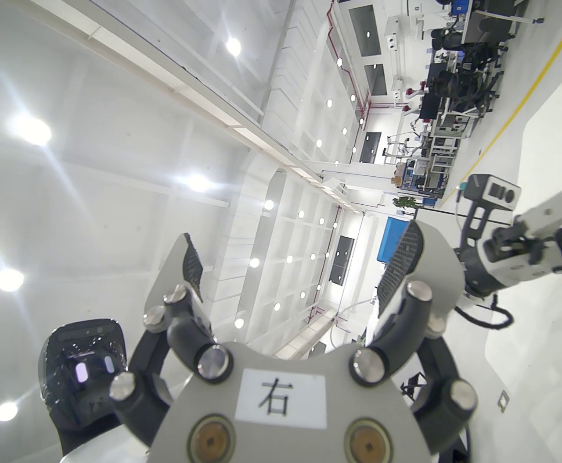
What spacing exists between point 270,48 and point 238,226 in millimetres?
3751

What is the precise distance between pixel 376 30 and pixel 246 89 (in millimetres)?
4761

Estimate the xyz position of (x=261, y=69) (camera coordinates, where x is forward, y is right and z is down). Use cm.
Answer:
(424.9, -34.1, -301.0)

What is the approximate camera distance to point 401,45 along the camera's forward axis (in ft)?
18.180

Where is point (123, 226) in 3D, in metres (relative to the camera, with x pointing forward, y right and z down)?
(2.790, -2.114, 0.150)

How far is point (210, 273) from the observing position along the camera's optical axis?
4.119 meters

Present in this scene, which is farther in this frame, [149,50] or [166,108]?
[166,108]

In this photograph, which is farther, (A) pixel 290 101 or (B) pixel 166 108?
(A) pixel 290 101

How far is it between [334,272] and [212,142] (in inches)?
237.78

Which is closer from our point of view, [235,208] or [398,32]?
[235,208]

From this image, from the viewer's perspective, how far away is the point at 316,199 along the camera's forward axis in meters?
6.588

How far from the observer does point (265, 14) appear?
402.9 cm

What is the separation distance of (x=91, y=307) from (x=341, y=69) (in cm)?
806.8

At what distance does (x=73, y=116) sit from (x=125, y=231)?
147.5 centimetres

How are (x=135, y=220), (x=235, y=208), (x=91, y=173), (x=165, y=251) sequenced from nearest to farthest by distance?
(x=91, y=173) < (x=135, y=220) < (x=165, y=251) < (x=235, y=208)

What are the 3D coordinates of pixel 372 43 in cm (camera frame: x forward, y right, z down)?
(611.7, 286.3, -523.9)

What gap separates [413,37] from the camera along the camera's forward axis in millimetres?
5202

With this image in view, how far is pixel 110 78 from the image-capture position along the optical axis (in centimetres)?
232.9

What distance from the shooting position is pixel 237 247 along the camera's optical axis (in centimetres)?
425.5

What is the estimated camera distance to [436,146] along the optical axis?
16.806 ft

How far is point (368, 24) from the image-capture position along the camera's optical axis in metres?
5.627

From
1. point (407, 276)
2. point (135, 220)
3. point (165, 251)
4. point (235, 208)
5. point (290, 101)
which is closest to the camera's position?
point (407, 276)

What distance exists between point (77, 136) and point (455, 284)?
3281 millimetres
